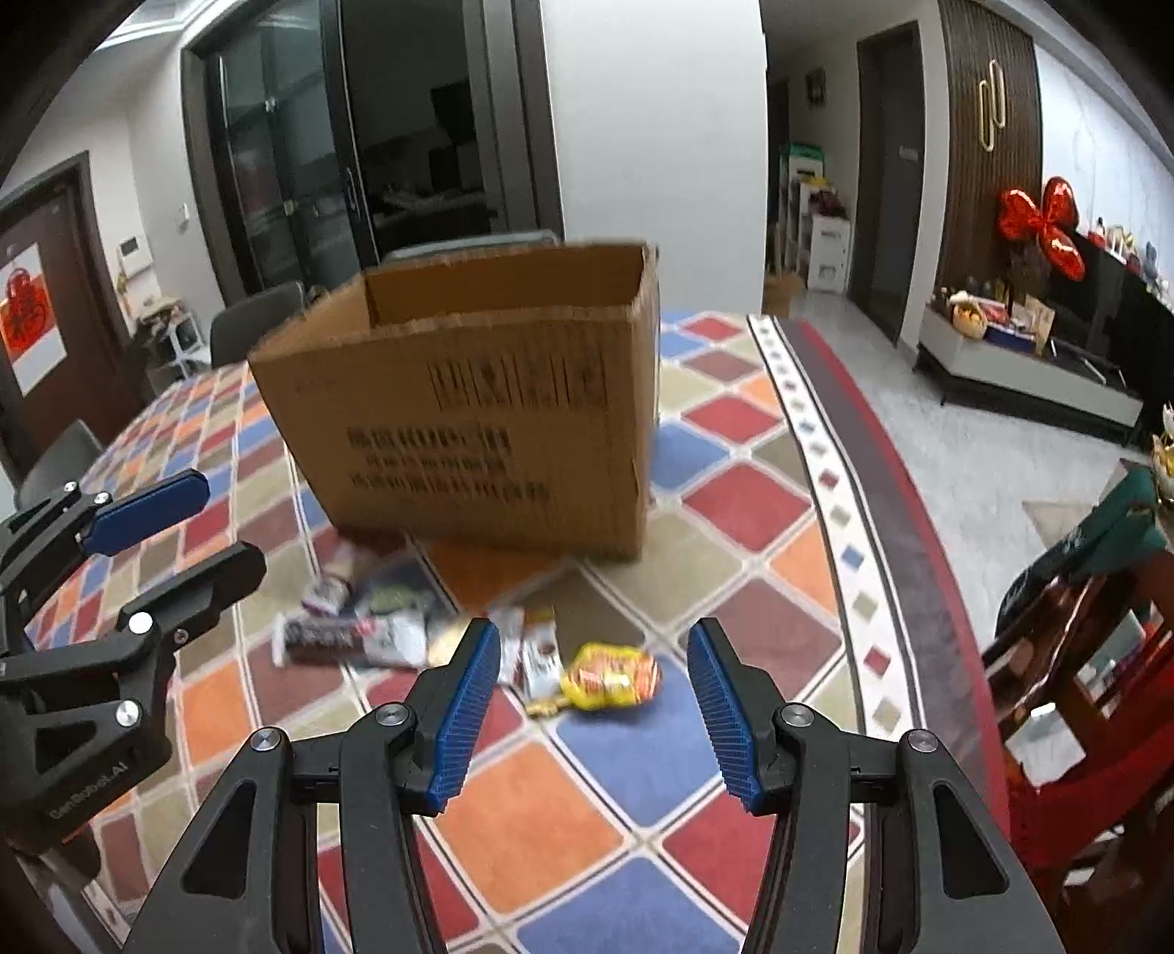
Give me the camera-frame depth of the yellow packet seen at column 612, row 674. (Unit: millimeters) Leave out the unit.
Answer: 198
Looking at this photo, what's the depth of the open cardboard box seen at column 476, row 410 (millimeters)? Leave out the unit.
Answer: 203
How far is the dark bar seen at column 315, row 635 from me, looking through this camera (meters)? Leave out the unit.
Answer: 0.221
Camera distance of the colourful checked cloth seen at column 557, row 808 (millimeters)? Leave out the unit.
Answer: 168
